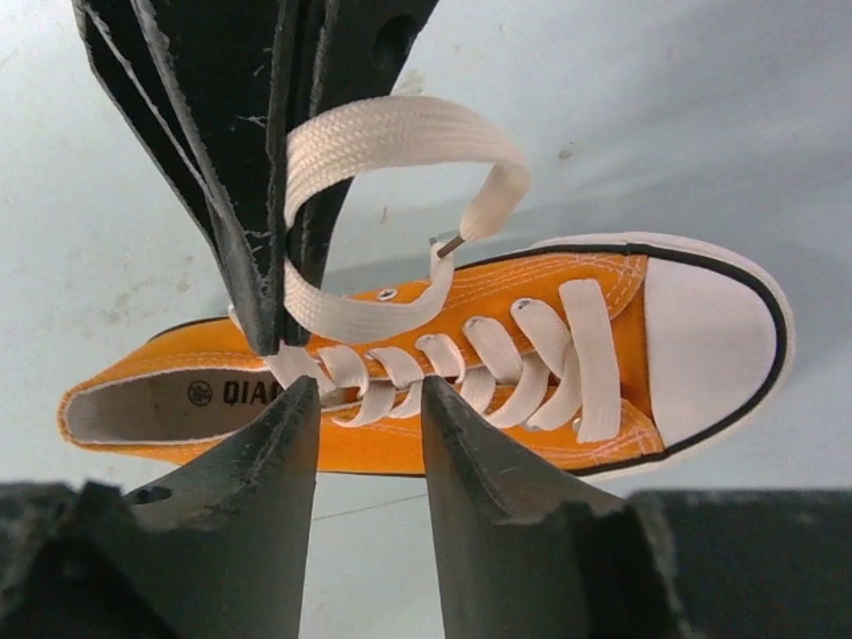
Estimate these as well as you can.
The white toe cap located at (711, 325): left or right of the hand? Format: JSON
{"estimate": "right"}
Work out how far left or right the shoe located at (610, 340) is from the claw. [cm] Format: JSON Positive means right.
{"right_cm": 7}
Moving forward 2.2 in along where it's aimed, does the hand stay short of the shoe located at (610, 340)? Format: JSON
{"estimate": false}
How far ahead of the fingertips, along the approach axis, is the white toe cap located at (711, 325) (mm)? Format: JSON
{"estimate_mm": 30}
